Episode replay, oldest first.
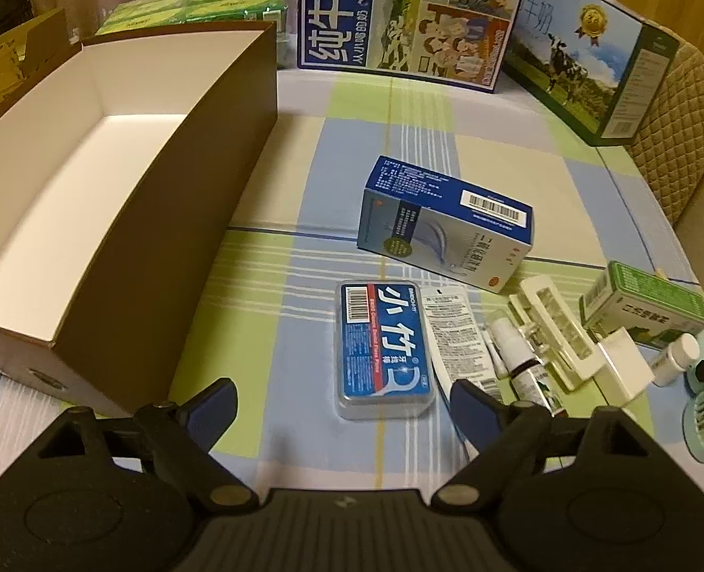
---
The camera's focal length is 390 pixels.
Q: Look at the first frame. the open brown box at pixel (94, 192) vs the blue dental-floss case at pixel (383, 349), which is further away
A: the open brown box
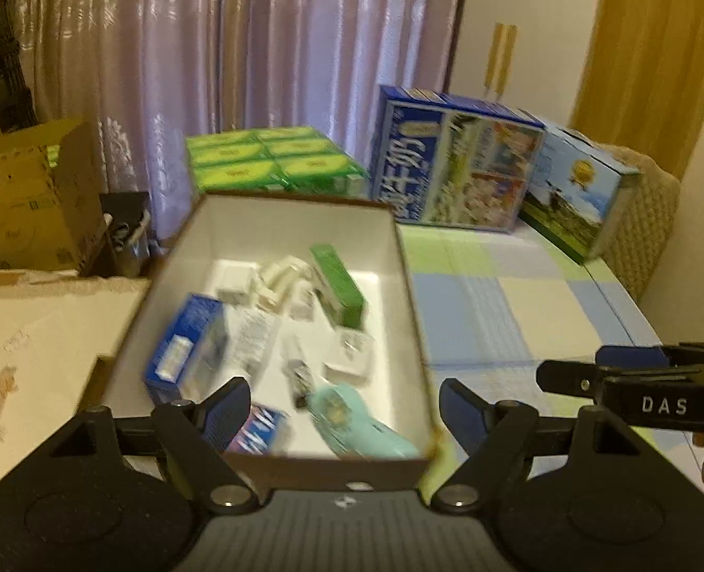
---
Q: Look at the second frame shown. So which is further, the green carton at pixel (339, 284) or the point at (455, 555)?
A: the green carton at pixel (339, 284)
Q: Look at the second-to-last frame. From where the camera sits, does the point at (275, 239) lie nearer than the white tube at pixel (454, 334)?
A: nope
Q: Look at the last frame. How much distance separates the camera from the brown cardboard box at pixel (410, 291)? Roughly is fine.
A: 363mm
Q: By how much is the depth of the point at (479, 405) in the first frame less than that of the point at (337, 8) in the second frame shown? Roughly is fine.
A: 1047mm
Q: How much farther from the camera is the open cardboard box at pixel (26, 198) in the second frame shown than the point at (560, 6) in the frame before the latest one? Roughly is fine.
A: 368mm
